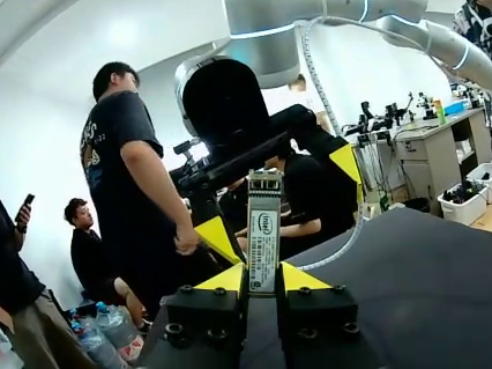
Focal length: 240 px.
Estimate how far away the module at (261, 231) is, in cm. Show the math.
Real size ≈ 1.4 cm
Edges: (246, 231), (278, 233)
Apparent size = √((278 - 246)² + (233 - 231)²) = 32 px
Depth = focal length × real size / apparent size = 240 × 1.4 / 32 = 10.5 cm
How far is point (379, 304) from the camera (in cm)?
29.6
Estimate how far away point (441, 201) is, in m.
1.466
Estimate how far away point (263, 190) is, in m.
0.103
